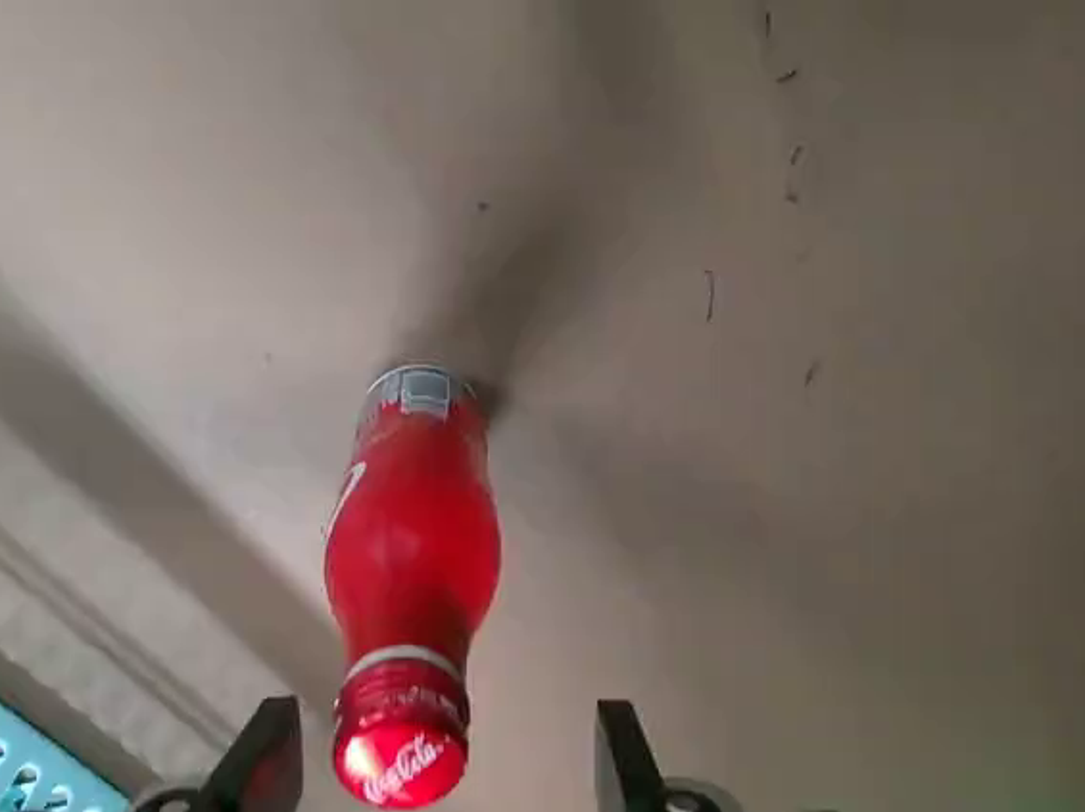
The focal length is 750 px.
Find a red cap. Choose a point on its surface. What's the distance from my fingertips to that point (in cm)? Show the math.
Where the fingertips would meet: pixel (451, 724), depth ≈ 15.6 cm
Red cap: pixel (400, 761), depth ≈ 14.7 cm
Forward = object depth - fingertip depth = 14.7 - 15.6 = -0.9 cm
Right of the fingertips ≈ -1.0 cm
Down from the fingertips ≈ 0.5 cm
Distance = √(forward² + right² + down²) = √((-0.9)² + (-1.0)² + 0.5²) = 1.4 cm
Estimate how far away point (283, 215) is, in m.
0.278
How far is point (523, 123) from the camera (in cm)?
27.0
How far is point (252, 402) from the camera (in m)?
0.308
